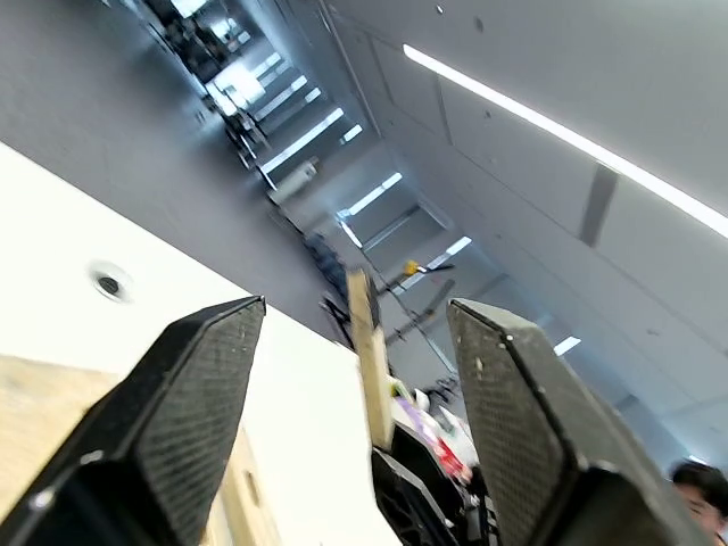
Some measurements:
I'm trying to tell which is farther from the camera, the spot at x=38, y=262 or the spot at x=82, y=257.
the spot at x=82, y=257
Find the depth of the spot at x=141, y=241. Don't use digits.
forty-four centimetres
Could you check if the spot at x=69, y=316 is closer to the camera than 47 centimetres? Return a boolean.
true
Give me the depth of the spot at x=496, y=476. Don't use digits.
seven centimetres
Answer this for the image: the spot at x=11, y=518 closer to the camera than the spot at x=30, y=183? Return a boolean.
true
